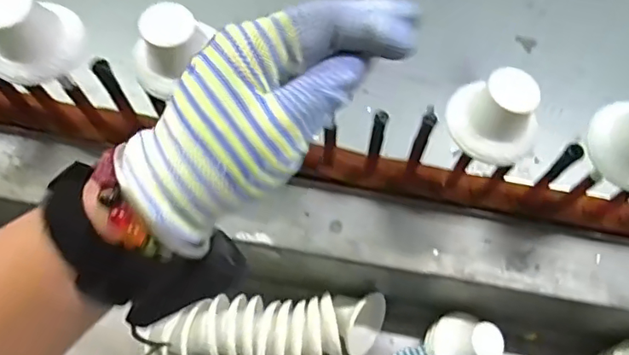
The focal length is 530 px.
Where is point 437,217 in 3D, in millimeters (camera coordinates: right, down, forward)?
(170, 54, 707)

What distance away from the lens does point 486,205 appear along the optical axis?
2.254ft

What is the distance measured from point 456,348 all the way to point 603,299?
19.9 centimetres

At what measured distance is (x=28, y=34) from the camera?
548mm

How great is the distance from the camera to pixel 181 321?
2.402ft

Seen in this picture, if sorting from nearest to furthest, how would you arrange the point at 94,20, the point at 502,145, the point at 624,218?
the point at 502,145
the point at 624,218
the point at 94,20

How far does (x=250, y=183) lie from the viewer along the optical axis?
0.241 meters

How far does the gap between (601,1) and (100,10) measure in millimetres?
844

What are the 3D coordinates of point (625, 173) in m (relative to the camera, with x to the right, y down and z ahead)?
(0.313, -0.004, 0.505)

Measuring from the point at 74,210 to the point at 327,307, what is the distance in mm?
524

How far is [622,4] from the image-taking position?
2.897 feet

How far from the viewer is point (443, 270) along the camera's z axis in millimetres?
657

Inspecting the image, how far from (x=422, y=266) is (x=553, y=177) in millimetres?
194

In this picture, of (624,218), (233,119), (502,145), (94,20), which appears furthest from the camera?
(94,20)

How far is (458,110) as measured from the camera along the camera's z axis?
1.724ft

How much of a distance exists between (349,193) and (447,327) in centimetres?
22.9

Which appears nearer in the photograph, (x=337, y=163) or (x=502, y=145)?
(x=502, y=145)

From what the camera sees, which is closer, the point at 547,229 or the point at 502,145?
the point at 502,145

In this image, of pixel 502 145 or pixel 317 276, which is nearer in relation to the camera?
pixel 502 145

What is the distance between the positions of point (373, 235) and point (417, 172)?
0.329ft

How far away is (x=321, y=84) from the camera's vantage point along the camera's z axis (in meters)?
0.250

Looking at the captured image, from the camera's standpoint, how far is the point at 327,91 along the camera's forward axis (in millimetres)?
248

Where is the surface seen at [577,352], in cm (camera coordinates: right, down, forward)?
(40.7, 27.1, 77.4)
